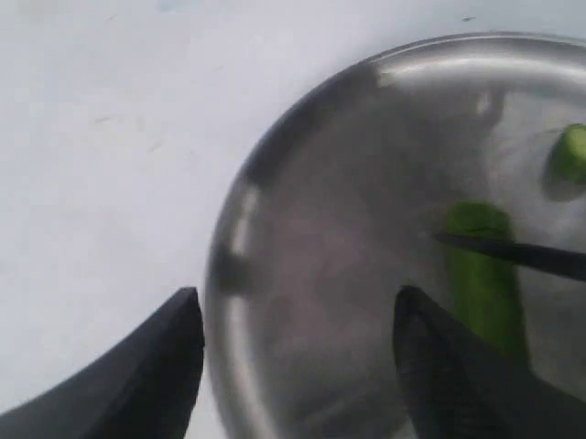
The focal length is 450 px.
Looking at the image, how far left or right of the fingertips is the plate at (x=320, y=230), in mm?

The arm's lateral step to align the jaws with the plate at (x=320, y=230) is 11 millimetres to the right.

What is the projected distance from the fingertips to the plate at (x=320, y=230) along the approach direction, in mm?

The remaining forward travel before the fingers are even with the plate at (x=320, y=230) is 87 millimetres.

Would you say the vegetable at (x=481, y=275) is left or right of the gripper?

The lateral correction needed for the vegetable at (x=481, y=275) is to the right.

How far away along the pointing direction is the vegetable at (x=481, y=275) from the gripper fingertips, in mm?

Projected onto the approach axis, the distance from the fingertips to the vegetable at (x=481, y=275) comes to 63 millimetres.

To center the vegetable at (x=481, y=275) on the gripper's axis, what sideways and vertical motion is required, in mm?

The sideways and vertical offset from the gripper's axis to the vegetable at (x=481, y=275) is 76 millimetres to the right and 23 millimetres down.

